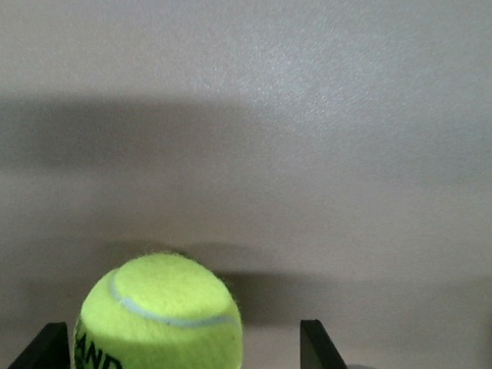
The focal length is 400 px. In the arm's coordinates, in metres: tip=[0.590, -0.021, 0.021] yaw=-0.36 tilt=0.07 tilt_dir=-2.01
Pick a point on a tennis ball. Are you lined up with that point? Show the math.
Tennis ball: pixel (160, 338)
Spot straight below the gripper: (185, 330)
Offset right in the image: about -0.006 m
Offset up in the image: about 0.015 m, after correcting for the viewing angle (in raw pixels, the point is below the landing spot)
Image right, in the arm's axes = (cos(yaw), sin(yaw)) = (cos(-0.36), sin(-0.36)) = (0.936, -0.352)
Image up, in the arm's axes = (-sin(yaw), cos(yaw)) = (0.352, 0.936)
Move = offset right * image right + offset up * image up = -0.006 * (0.936, -0.352) + 0.015 * (0.352, 0.936) = (0.000, 0.016) m
Target = tip + move = (0.590, -0.021) + (0.000, 0.016) = (0.590, -0.005) m
Length of the move = sqrt(0.000^2 + 0.016^2) = 0.016 m
Lined up (within 0.02 m)? 0.016 < 0.02, so yes
